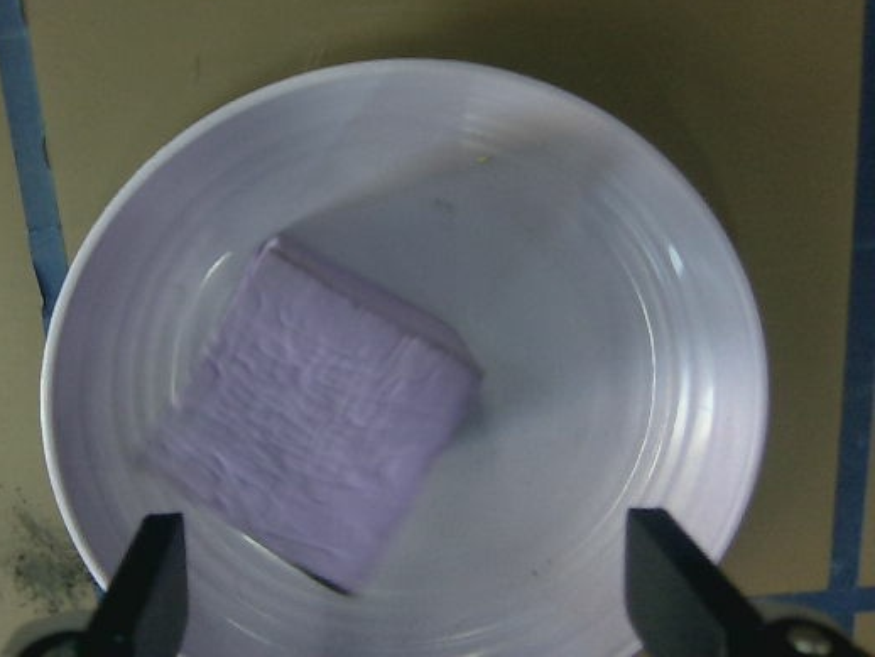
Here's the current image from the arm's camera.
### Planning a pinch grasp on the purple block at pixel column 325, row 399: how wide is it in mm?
79

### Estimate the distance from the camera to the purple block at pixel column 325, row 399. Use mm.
239

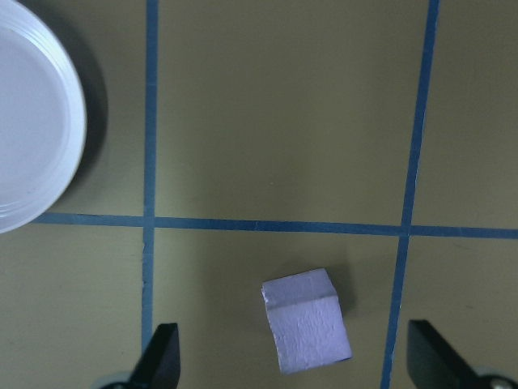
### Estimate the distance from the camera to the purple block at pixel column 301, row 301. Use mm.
299

